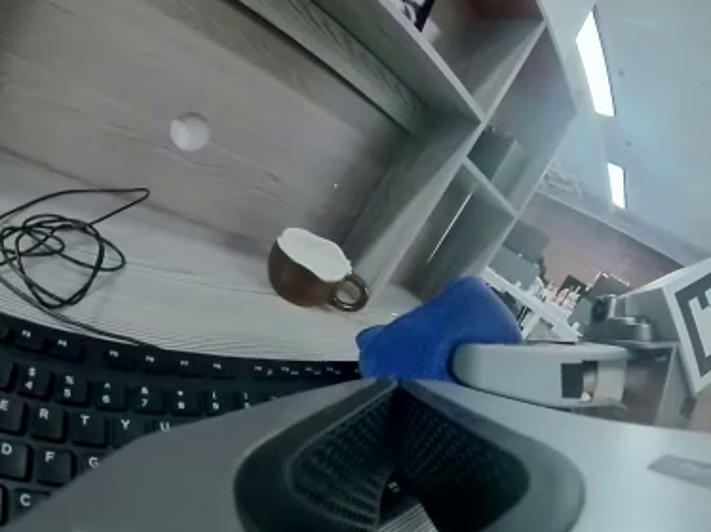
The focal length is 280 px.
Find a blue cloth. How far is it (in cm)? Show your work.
Location: (415, 348)
Edges: (418, 309), (450, 369)
Size in the image = √((450 − 418)² + (369 − 309)²) = 68 px
Physical size ≈ 4.3 cm
Depth = focal length × physical size / size in the image = 280 × 4.3 / 68 = 17.7 cm
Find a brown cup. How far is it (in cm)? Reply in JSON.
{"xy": [295, 284], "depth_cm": 32.0}
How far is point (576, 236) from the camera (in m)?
4.793
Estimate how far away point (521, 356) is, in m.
0.144
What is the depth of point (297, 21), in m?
0.297
